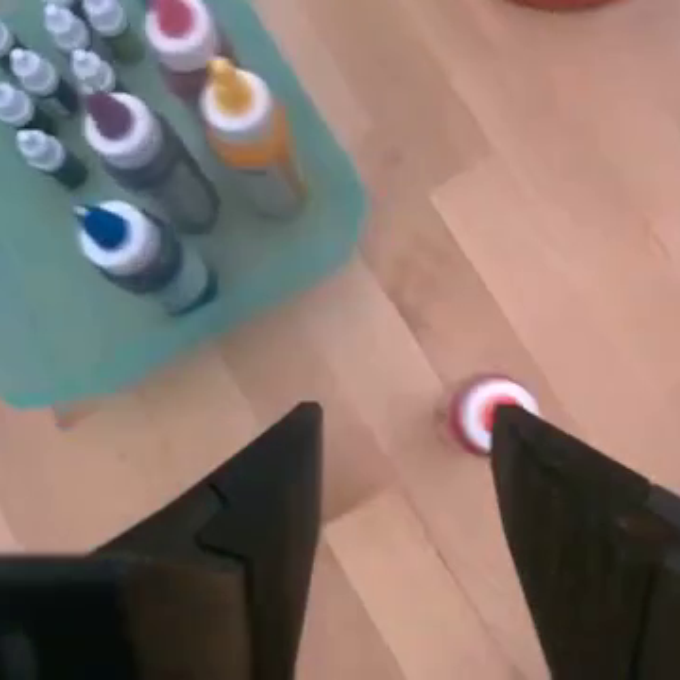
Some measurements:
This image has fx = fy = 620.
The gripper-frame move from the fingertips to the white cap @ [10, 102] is 18.8 centimeters left, 6.0 centimeters up and 23.8 centimeters forward.
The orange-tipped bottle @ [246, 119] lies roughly 17.7 centimeters from the fingertips.
